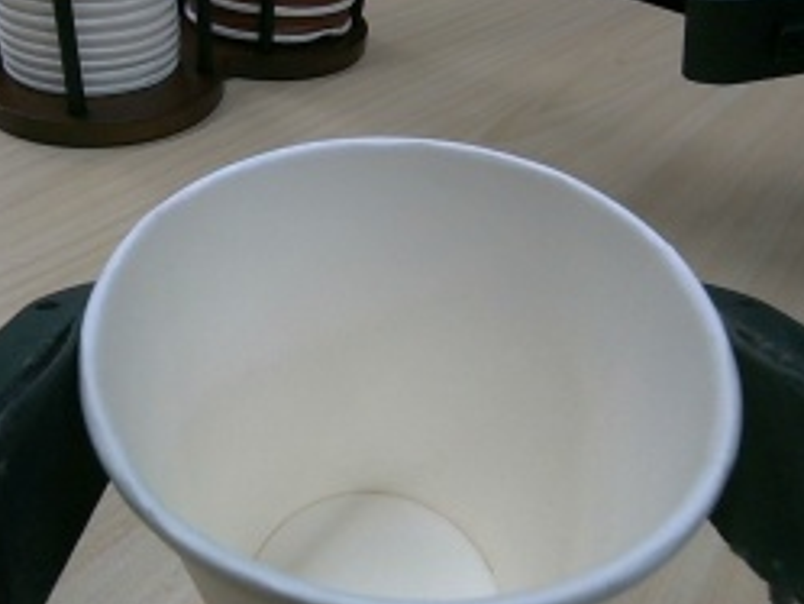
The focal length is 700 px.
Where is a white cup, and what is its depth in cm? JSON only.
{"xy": [411, 398], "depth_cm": 12.2}
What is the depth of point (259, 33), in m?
0.330
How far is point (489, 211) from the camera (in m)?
0.095
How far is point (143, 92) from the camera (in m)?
0.293
